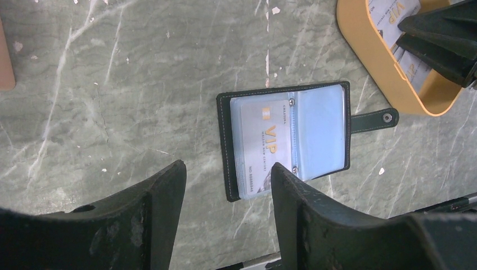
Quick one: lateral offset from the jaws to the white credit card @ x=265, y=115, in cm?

Right by 3.2 cm.

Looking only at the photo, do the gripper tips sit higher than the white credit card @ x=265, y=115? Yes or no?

No.

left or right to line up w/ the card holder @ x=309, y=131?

Right.

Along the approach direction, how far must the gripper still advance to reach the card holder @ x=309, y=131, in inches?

3.3 in.

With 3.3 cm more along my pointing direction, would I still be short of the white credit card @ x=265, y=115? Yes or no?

Yes.

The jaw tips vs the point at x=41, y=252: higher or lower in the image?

Higher.

